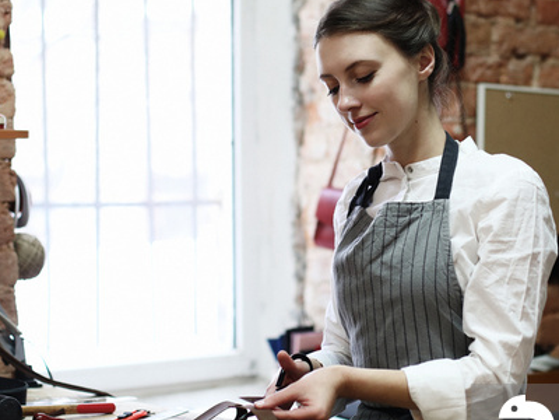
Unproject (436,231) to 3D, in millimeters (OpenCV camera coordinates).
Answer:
(266, 37, 1755)

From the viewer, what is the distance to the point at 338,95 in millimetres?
1825

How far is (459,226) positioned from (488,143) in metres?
1.53

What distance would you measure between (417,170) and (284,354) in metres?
0.44

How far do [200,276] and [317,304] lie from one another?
0.42 meters

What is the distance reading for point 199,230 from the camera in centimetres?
357

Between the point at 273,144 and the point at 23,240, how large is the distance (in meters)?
1.30

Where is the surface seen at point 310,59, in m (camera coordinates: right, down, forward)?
(0.11, -0.51, 3.50)

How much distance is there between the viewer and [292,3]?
360 cm

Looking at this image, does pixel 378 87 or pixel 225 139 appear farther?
pixel 225 139

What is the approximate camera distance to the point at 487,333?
1.63 meters

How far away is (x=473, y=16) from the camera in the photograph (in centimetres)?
321

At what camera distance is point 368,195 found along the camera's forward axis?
1968mm

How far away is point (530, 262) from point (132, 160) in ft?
6.52

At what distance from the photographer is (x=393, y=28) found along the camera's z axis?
180cm

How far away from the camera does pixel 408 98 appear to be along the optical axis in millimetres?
1810

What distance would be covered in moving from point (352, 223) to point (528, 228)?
1.26 feet

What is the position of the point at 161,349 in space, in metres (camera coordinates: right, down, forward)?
(-0.40, 0.47, 3.50)

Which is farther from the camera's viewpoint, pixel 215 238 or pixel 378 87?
pixel 215 238

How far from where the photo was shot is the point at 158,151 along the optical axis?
11.4 ft
